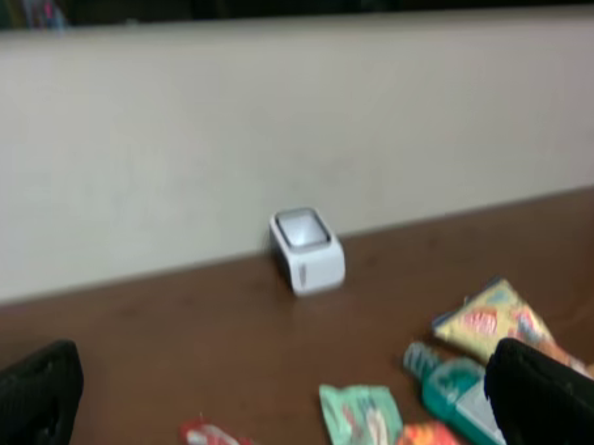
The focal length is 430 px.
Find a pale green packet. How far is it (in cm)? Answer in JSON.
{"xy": [363, 420], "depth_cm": 39.7}
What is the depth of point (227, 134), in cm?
65.4
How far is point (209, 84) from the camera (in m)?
0.620
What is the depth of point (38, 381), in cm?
8.3
